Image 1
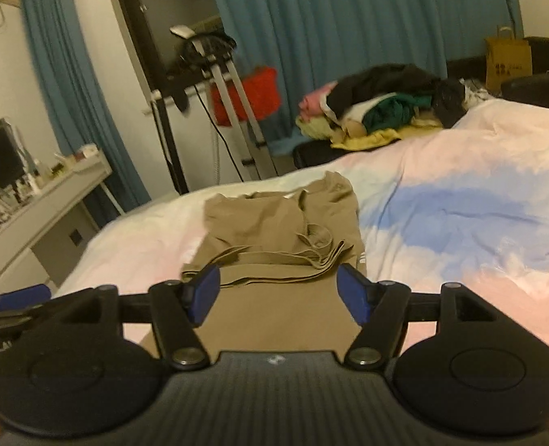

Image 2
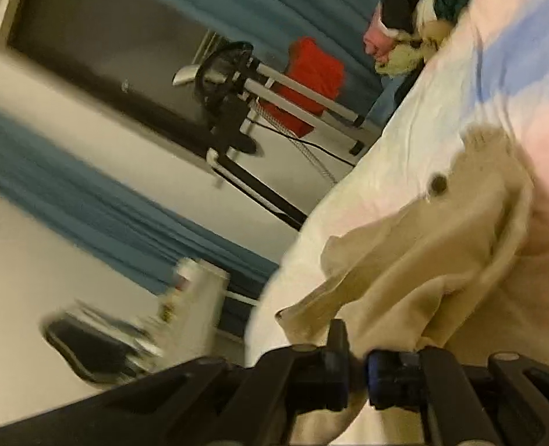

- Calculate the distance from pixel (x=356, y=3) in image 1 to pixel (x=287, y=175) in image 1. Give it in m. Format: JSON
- {"result_m": 1.192}
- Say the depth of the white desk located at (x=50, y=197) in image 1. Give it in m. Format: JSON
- {"result_m": 1.178}
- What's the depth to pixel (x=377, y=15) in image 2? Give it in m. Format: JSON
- {"result_m": 1.340}
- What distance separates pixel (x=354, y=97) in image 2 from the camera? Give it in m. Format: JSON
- {"result_m": 1.605}
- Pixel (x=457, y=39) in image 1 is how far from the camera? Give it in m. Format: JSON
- {"result_m": 1.201}
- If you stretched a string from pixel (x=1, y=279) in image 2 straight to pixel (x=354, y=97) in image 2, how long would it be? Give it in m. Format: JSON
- {"result_m": 1.885}
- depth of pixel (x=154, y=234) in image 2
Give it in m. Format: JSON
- {"result_m": 2.106}
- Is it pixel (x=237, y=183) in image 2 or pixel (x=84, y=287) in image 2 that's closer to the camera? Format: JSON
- {"result": "pixel (x=237, y=183) in image 2"}
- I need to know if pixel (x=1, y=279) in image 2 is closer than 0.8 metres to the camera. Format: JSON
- {"result": false}
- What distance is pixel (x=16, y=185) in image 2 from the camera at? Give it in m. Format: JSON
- {"result_m": 2.057}
